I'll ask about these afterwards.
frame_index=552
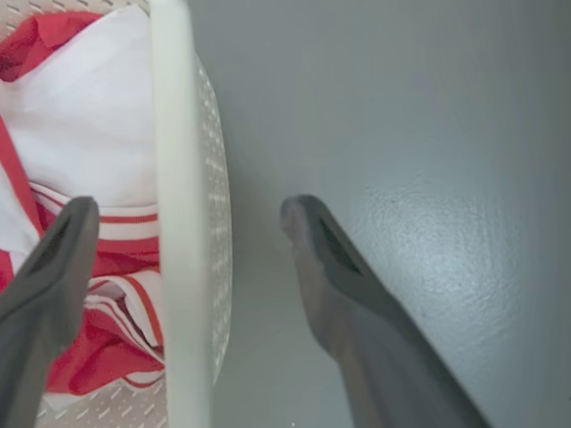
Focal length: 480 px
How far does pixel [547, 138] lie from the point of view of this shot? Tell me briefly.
It's about 10.2 inches away.
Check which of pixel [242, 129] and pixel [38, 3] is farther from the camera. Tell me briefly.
That's pixel [242, 129].
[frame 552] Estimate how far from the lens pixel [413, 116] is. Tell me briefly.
Looks like 10.3 inches.
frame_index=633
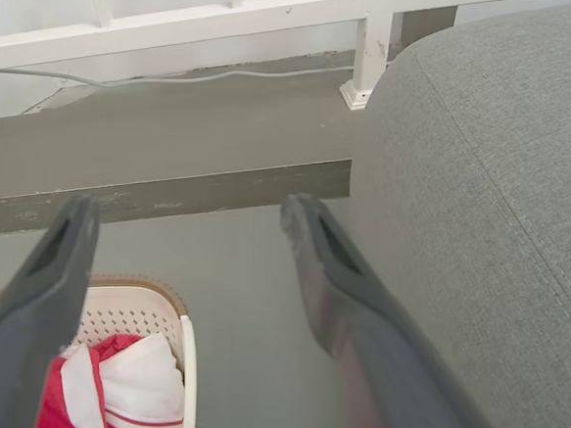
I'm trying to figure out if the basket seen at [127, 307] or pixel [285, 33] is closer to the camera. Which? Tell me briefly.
Going with the basket seen at [127, 307].
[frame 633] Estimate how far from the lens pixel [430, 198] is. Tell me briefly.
Looks like 14.0 inches.
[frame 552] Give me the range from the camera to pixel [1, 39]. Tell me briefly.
That's 8.5 inches.
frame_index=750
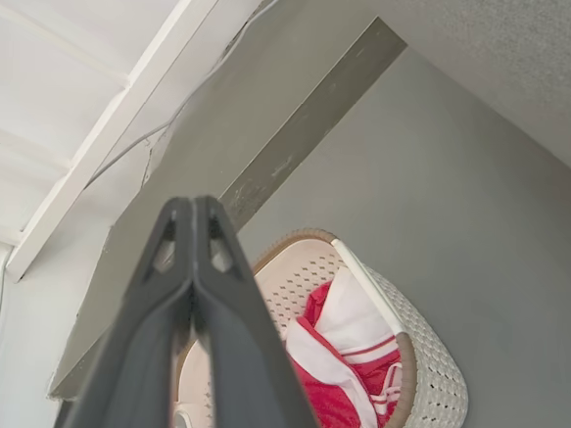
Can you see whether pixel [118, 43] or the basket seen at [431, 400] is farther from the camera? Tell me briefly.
Pixel [118, 43], I'd say.
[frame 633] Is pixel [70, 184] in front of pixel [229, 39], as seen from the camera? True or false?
true
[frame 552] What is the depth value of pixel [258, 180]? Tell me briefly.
I'd estimate 10.5 inches.
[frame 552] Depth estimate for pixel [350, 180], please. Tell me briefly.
Somewhere near 10.4 inches.
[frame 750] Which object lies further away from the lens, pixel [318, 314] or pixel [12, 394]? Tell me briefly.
My answer is pixel [12, 394].
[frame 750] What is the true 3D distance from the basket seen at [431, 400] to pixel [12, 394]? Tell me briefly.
About 32.3 inches, straight-line.
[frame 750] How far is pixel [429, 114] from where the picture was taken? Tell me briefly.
That's 25.1 inches.
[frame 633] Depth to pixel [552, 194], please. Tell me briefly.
That's 11.6 inches.
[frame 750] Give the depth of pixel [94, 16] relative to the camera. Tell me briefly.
34.4 inches or so.
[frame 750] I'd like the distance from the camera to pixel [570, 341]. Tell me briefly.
18.1 inches, roughly.
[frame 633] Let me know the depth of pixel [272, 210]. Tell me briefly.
About 29.1 inches.
